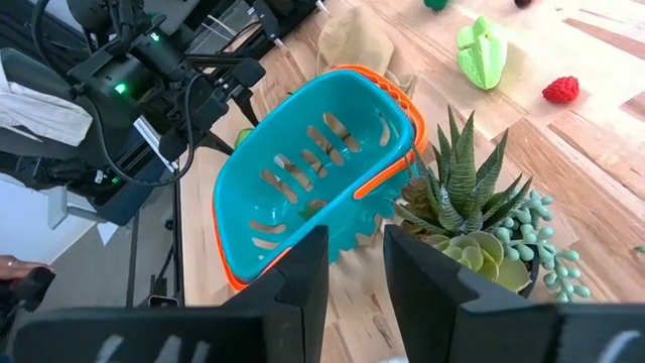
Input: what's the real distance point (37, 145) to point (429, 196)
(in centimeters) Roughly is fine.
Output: 189
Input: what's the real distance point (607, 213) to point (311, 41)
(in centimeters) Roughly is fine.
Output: 50
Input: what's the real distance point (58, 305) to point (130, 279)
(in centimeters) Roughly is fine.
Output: 101
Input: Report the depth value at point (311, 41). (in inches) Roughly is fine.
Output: 23
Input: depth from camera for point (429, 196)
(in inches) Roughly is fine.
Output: 9
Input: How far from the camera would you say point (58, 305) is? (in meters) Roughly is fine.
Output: 2.64
